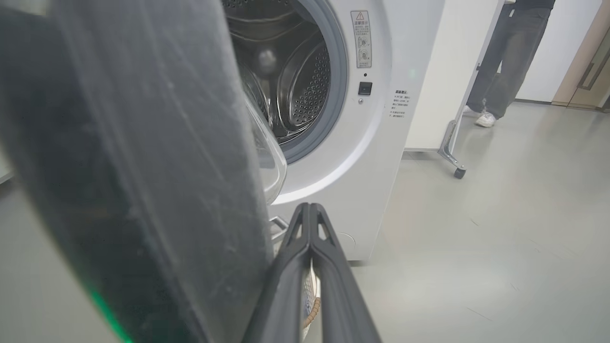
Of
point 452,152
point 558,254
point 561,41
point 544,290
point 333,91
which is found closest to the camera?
point 333,91

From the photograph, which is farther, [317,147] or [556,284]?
[556,284]

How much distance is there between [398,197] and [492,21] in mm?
798

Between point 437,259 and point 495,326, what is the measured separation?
0.211 m

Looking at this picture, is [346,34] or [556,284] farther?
[556,284]

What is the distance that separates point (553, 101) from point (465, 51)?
116.28 inches

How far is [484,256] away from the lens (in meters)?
0.730

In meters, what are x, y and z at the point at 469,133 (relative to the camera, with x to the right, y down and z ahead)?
(1.227, -0.366, 1.721)

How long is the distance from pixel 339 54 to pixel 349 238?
422 mm

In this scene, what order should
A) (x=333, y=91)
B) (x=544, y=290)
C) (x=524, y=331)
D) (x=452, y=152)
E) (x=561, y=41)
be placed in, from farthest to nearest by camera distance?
(x=561, y=41) → (x=452, y=152) → (x=544, y=290) → (x=524, y=331) → (x=333, y=91)

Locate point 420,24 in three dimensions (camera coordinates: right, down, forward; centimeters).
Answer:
(17.8, -24.6, 35.5)

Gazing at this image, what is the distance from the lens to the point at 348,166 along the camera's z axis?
49.5 centimetres

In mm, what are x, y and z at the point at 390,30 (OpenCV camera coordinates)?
(134, -239, 363)

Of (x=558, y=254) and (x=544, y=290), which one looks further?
(x=558, y=254)

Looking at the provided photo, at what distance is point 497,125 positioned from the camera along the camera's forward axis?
194.4 centimetres

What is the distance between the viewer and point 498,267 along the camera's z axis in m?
0.694

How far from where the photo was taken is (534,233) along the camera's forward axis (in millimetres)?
831

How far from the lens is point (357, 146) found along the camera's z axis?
48.3 centimetres

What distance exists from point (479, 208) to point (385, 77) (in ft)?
2.738

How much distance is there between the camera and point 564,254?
2.442ft

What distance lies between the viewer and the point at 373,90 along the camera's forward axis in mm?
426

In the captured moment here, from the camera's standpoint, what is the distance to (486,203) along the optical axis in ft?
3.220

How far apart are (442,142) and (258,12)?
3.553 feet
